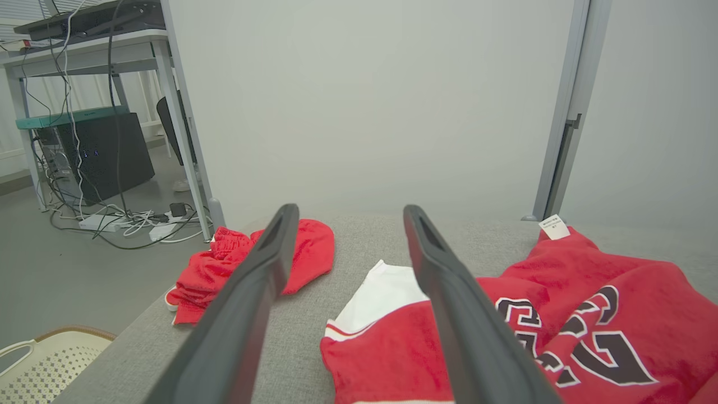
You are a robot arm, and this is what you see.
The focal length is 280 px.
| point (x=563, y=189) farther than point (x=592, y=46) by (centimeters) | 12 |
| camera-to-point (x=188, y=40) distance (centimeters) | 73 |
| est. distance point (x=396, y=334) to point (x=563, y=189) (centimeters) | 69 |
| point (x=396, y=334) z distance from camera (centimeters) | 21 |
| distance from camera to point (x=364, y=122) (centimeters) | 72 |
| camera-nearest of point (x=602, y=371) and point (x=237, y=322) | point (x=237, y=322) |
